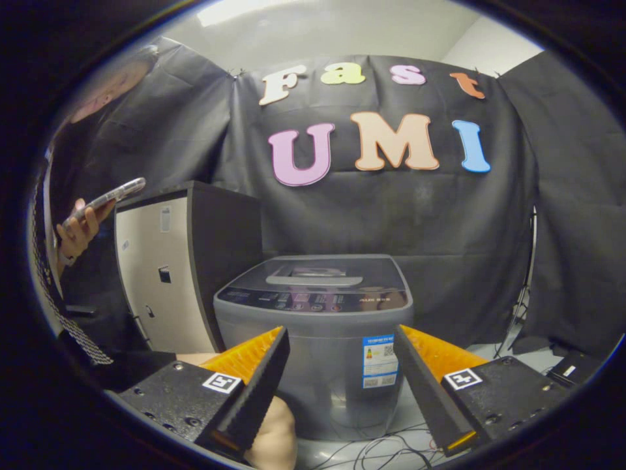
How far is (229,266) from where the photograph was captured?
0.487m

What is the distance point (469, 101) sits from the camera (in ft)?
2.037

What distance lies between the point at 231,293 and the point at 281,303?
127mm

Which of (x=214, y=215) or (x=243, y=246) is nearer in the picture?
(x=214, y=215)

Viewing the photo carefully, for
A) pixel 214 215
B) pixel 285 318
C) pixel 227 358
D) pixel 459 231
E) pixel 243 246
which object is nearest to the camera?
pixel 227 358

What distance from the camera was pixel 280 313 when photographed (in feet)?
1.053

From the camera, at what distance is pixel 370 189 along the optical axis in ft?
2.585

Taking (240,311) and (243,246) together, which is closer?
(240,311)

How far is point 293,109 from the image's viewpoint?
84.0 centimetres

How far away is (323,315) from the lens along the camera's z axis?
0.303 m

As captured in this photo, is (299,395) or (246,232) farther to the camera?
(246,232)

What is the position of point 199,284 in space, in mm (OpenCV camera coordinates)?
(-227, 106, 370)

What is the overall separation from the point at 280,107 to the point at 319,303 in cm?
100.5

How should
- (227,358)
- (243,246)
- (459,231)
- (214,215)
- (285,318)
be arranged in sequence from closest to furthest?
(227,358)
(285,318)
(214,215)
(243,246)
(459,231)

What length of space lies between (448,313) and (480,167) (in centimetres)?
74.8

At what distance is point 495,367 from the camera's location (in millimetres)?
49

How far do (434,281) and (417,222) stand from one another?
0.938 feet

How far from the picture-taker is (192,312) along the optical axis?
14.80 inches

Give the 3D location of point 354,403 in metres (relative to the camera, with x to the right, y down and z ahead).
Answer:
(0.064, 0.385, 0.292)

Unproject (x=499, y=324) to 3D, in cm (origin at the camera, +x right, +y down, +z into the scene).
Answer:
(92.1, 51.8, 67.2)

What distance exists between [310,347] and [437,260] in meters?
0.671

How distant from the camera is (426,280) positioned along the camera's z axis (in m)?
0.751

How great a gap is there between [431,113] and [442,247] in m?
0.686
